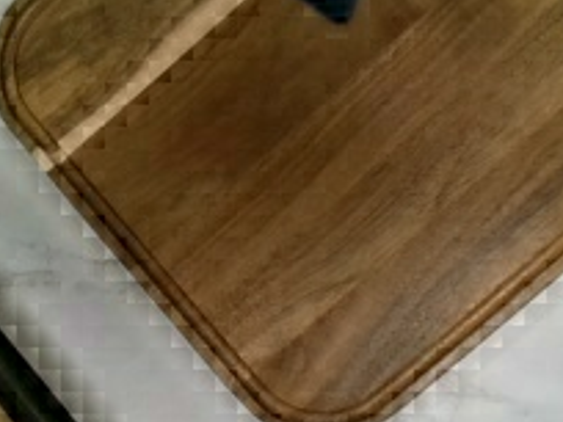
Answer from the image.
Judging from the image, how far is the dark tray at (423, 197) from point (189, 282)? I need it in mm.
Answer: Approximately 134 millimetres.
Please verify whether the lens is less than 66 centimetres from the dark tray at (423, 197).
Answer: yes
